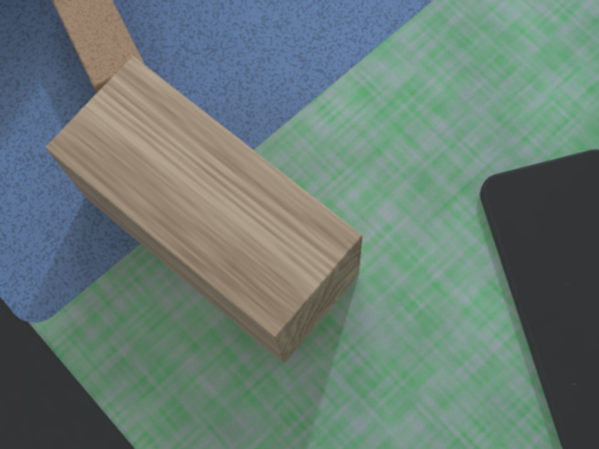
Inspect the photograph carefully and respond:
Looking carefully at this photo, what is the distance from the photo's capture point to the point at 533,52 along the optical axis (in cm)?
53.0

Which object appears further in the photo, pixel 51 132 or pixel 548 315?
pixel 51 132

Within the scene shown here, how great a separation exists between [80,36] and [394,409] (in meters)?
0.254

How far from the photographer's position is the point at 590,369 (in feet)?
1.545

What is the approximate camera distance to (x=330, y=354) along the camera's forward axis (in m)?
0.487

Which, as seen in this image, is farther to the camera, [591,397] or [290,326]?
[591,397]

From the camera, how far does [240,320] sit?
18.15 inches

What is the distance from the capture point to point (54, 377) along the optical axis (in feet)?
3.984

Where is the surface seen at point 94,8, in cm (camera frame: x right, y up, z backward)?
(-10.9, 11.5, -51.6)

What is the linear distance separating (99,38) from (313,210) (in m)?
0.165

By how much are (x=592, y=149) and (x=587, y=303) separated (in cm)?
8.6

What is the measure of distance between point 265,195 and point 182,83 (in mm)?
128

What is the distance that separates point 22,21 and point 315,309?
0.803 ft

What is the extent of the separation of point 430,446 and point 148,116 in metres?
0.209

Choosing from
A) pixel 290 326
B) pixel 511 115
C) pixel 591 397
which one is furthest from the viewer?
pixel 511 115

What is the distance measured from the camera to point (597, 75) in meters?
0.524

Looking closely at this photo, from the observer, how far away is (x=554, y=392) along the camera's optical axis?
1.538 feet

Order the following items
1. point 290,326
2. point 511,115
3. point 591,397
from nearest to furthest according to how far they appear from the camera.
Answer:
point 290,326, point 591,397, point 511,115

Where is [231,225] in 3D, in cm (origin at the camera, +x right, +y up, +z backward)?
(-3.0, -0.1, -43.1)

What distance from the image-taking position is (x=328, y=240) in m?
0.427

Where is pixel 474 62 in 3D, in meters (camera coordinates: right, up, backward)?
(0.096, 0.089, -0.530)

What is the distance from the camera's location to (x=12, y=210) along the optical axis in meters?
0.515

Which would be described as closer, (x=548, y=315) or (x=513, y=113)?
(x=548, y=315)
